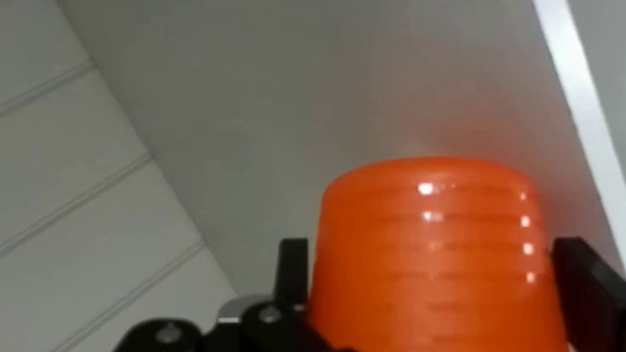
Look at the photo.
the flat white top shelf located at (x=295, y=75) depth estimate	230 millimeters
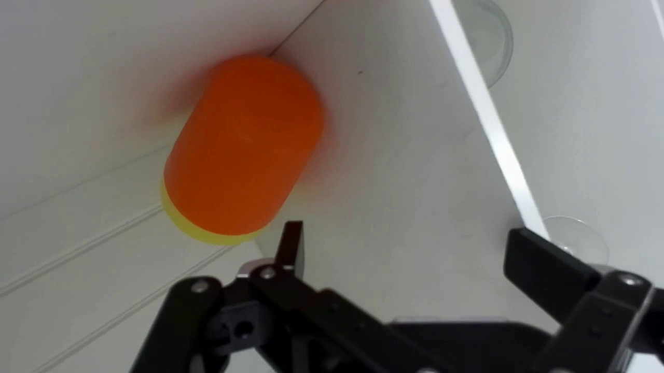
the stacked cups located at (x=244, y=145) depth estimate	174 millimeters
